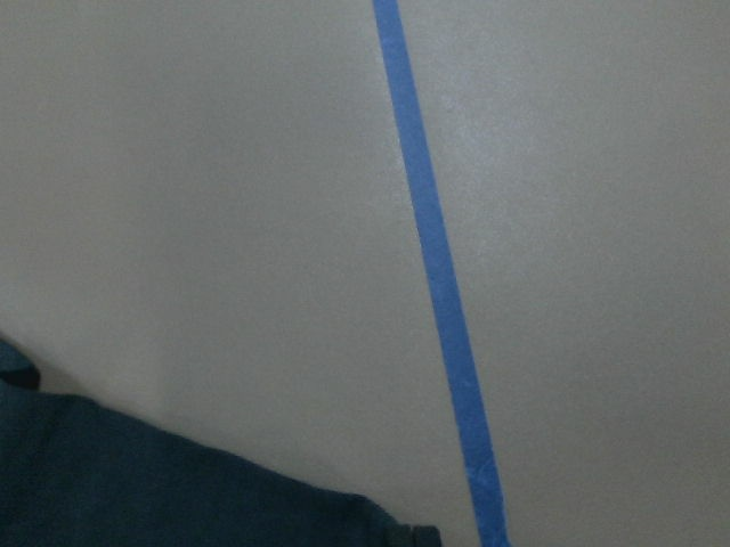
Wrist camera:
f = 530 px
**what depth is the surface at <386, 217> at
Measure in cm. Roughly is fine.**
20 cm

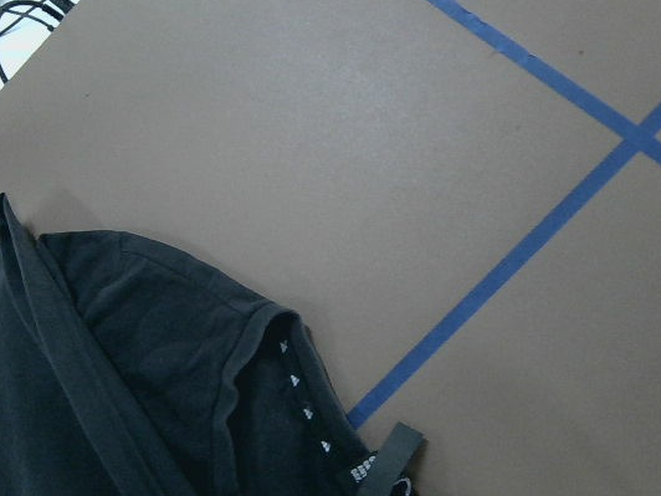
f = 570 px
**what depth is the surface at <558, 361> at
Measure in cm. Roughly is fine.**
29 cm

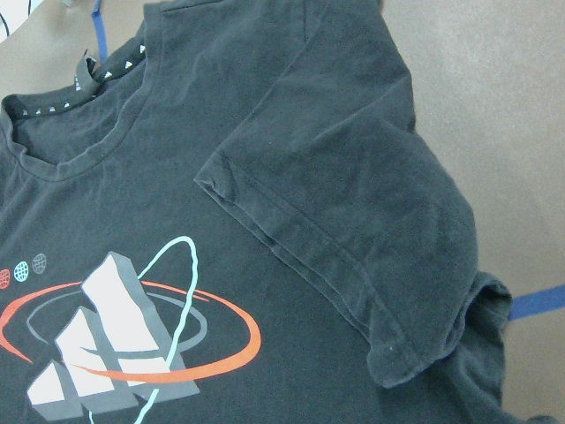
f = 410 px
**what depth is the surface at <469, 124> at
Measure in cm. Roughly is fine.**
22 cm

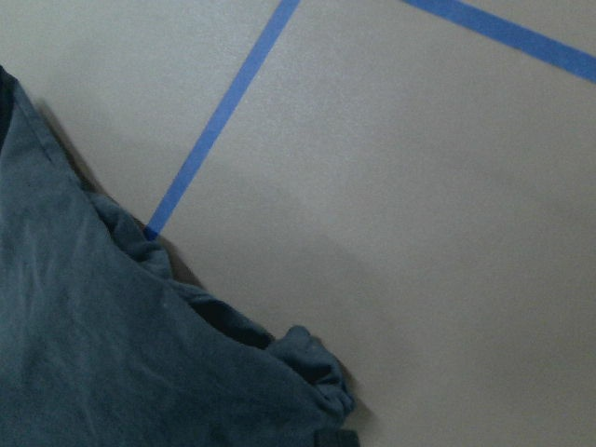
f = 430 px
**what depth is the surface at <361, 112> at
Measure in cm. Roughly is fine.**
21 cm

